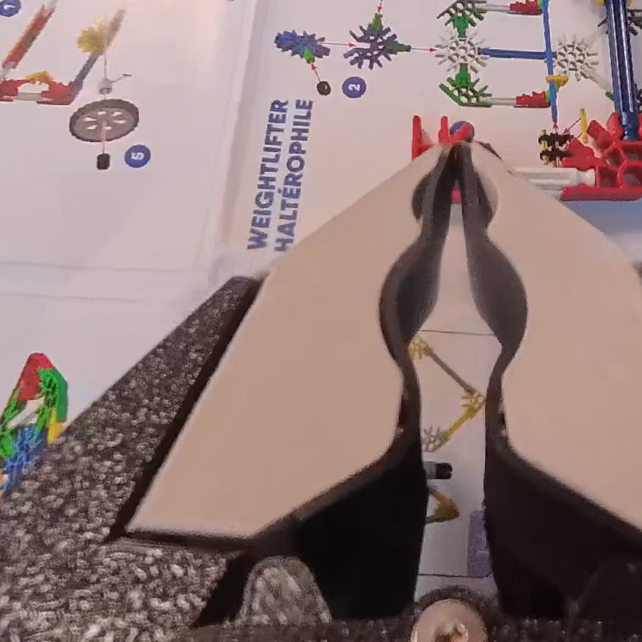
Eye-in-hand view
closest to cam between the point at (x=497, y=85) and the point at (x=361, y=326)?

The point at (x=361, y=326).

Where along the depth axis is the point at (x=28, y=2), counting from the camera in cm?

20.6 centimeters.

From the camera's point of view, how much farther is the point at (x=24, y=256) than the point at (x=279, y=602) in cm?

12.6 centimeters.

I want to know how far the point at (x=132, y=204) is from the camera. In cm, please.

18.8 centimeters.

